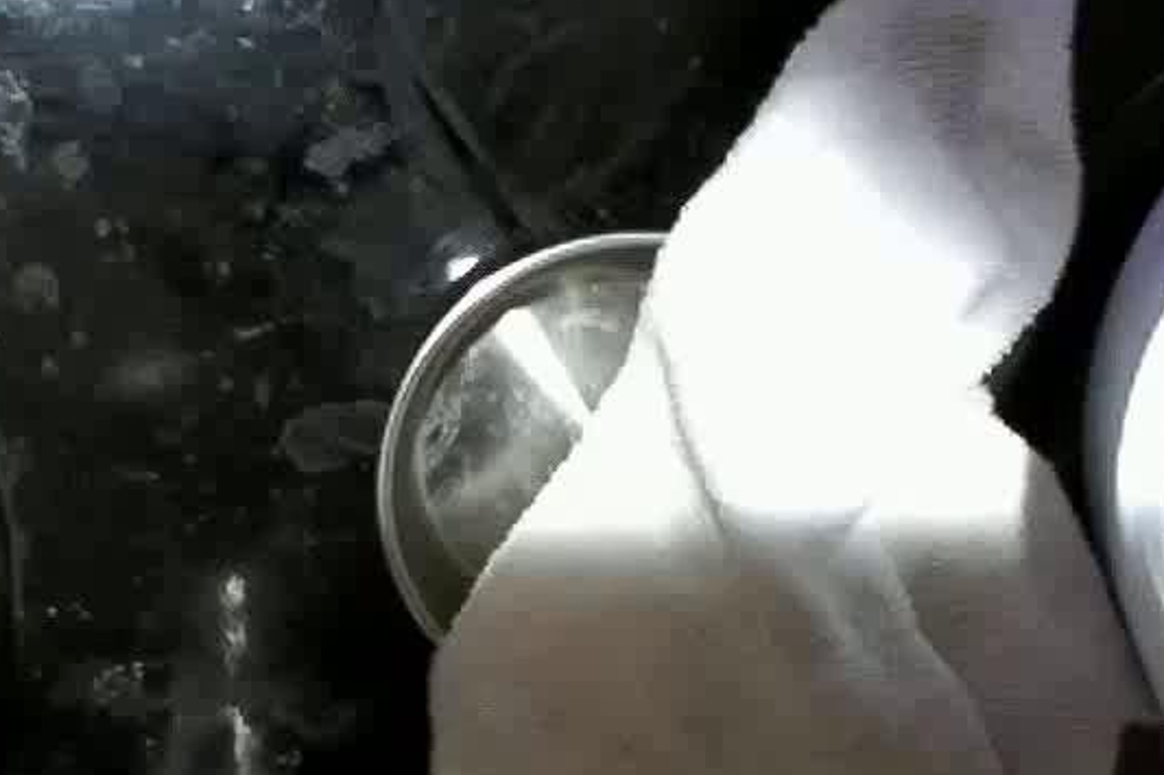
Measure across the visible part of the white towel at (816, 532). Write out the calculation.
Real span ≈ 11.9 cm
Endpoints: (538, 492), (1100, 573)
Span in the image = √((1100 - 538)² + (573 - 492)²) = 568 px
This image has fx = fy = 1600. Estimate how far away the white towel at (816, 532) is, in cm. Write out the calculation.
Depth = focal length · real span / span in the image = 1600 · 11.9 / 568 = 33.5 cm
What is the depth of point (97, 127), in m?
0.366
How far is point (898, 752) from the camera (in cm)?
32.9
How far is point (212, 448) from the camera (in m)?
0.387
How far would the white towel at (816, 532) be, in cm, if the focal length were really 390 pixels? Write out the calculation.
Depth = focal length · real span / span in the image = 390 · 11.9 / 568 = 8.2 cm
